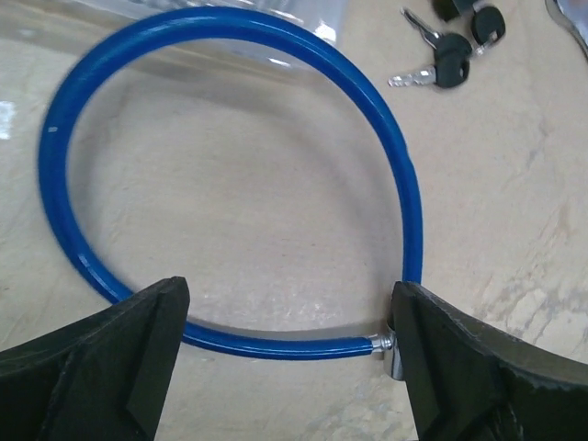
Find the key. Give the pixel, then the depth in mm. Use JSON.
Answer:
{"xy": [450, 70], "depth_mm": 244}

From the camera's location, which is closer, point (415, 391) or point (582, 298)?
point (415, 391)

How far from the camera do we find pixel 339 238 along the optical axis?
0.828 feet

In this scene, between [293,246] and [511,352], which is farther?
[293,246]

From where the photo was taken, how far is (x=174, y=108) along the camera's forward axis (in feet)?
0.689

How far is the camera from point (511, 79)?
0.895 ft

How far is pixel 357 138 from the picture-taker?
0.245 meters

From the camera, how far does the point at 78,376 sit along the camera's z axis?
78 millimetres

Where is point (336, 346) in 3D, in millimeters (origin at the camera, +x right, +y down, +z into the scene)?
(27, 81, 250)

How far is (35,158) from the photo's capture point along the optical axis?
0.639ft

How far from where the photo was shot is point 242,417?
252 mm

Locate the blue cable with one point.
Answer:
[62, 220]

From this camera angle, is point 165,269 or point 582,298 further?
point 582,298

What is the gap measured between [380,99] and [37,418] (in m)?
0.176

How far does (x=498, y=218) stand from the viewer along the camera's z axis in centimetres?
29.0

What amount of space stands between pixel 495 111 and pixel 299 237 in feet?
0.548

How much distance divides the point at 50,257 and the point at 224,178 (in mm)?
97

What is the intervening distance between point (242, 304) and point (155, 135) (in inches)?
4.25

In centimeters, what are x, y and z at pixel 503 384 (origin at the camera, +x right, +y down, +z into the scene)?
(3.6, 2.8, 6.5)
